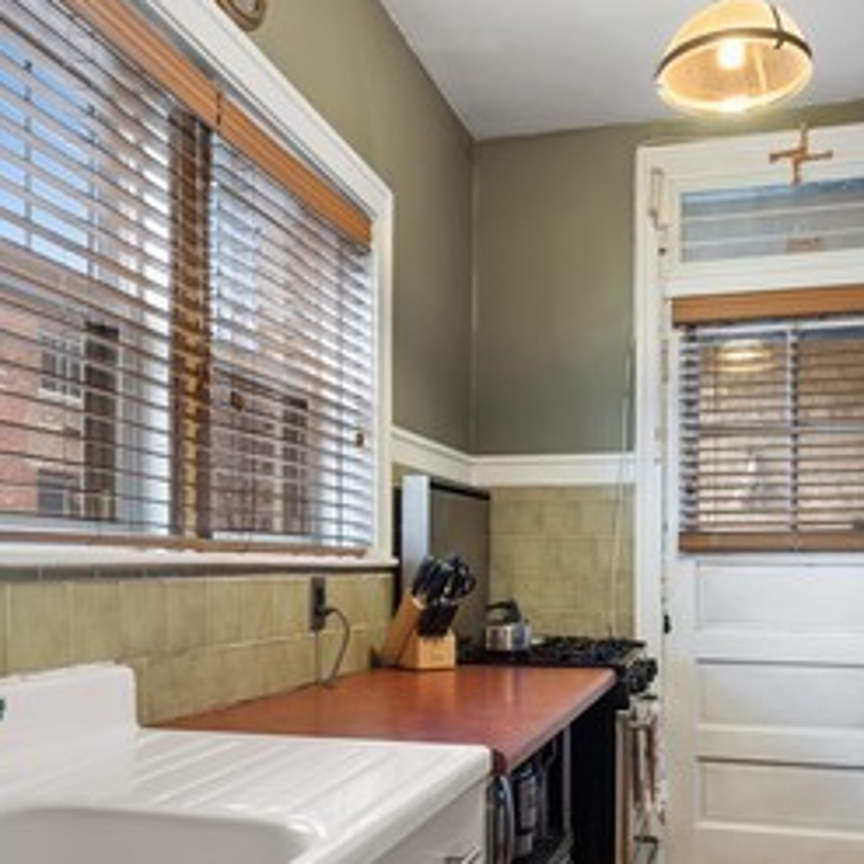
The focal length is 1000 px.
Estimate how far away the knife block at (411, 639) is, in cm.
279.7
